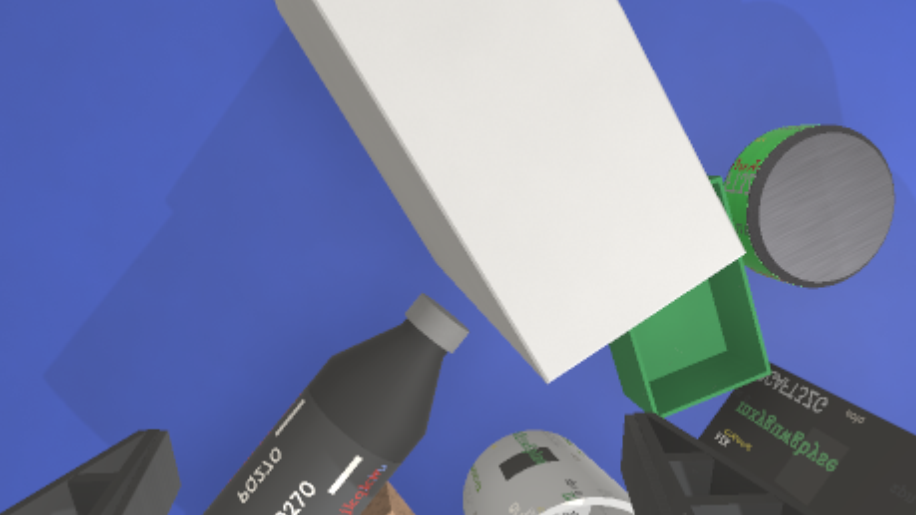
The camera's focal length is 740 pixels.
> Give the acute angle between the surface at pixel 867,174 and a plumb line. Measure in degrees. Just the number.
90
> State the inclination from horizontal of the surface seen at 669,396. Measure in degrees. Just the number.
90
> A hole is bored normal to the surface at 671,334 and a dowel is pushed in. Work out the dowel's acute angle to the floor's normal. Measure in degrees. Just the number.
0
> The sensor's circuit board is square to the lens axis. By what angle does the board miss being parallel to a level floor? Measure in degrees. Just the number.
14
